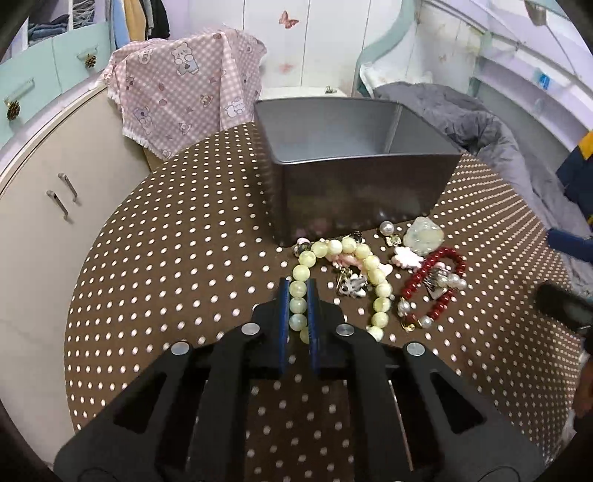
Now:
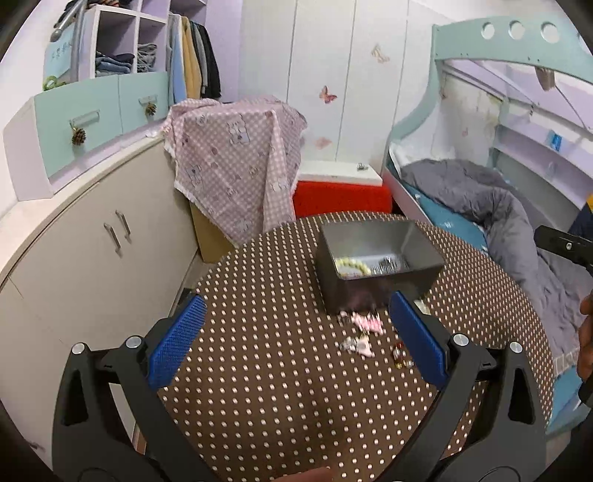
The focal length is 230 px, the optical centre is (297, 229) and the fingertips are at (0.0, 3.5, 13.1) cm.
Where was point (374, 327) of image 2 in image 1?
[357, 261]
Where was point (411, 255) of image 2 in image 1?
[403, 147]
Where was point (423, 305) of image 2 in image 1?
[430, 224]
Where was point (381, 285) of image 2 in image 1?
[361, 192]
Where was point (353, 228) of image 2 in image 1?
[308, 107]
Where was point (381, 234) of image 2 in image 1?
[353, 122]
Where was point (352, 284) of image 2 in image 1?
[306, 180]
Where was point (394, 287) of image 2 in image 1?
[384, 194]
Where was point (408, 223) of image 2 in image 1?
[393, 105]
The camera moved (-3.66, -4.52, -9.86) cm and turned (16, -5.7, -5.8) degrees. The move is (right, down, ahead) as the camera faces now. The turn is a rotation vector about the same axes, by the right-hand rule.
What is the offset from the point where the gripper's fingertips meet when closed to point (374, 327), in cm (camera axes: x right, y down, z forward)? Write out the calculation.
Same point in image 1: (357, 261)
Lens distortion: too large to triangulate
Estimated depth ≈ 22.5 cm
Right of the camera ≈ 8.4 cm
Down from the camera ≈ 10.8 cm
From the fingertips = (right, down, depth) - fingertips = (8.4, 10.8, 22.5) - (0.0, 3.5, 13.1) = (8.4, 7.3, 9.4) cm
Between the fingers? no
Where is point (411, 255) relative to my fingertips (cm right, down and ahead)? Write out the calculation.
Same point in image 1: (403, 147)
Lens distortion: too large to triangulate
Estimated depth ≈ 30.1 cm
Right of the camera ≈ 16.4 cm
Down from the camera ≈ 3.7 cm
From the fingertips = (right, down, depth) - fingertips = (16.4, 3.7, 30.1) - (0.0, 3.5, 13.1) = (16.4, 0.2, 17.0) cm
Between the fingers? no
